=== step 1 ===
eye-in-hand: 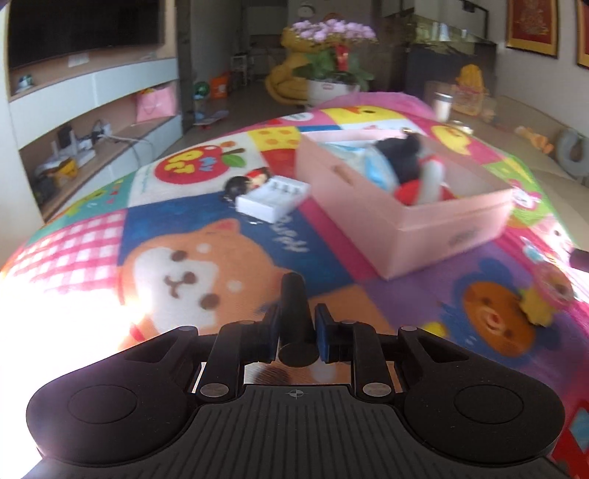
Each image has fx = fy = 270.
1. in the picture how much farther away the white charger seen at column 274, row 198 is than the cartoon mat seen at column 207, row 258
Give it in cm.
6.2
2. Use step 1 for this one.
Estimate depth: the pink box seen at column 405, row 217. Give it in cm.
18.7
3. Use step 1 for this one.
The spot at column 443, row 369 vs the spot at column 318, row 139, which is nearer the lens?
spot at column 443, row 369
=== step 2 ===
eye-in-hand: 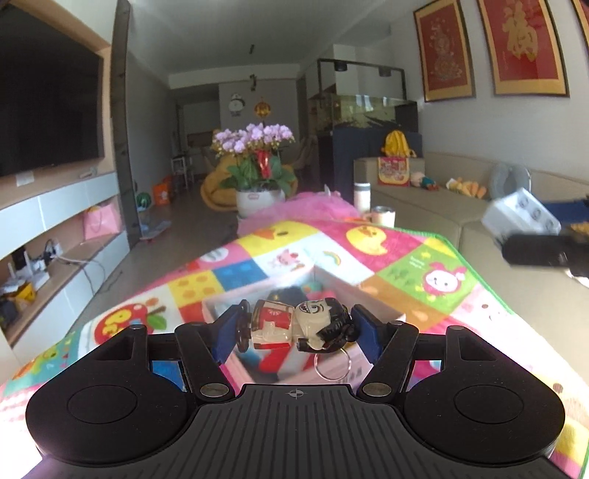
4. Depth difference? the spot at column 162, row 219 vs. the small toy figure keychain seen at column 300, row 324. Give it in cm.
299.2
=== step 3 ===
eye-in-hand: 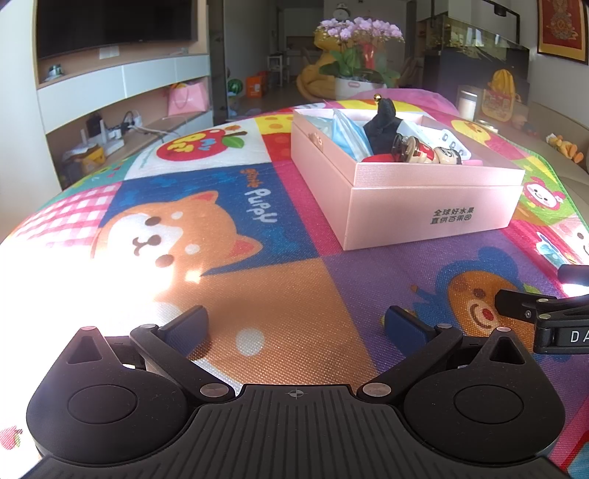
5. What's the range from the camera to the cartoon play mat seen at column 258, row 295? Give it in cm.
16.9
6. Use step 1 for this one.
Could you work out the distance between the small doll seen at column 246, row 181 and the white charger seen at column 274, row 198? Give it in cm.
3.7
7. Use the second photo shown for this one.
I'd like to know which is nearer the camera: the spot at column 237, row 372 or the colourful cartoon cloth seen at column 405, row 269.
spot at column 237, row 372
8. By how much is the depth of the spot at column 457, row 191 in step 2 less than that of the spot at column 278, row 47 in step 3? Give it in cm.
323.0
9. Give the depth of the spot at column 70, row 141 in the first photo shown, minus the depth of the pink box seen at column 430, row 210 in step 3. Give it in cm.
92.7
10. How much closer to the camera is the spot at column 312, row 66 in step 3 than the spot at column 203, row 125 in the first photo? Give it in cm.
62.9
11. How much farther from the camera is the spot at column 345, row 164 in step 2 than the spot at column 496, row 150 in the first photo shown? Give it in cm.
178.8
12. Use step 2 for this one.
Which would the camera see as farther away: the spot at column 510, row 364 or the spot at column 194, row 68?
spot at column 194, row 68
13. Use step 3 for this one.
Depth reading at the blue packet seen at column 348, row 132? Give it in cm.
21.9
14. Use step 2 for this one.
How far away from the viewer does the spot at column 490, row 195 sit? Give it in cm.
143.7
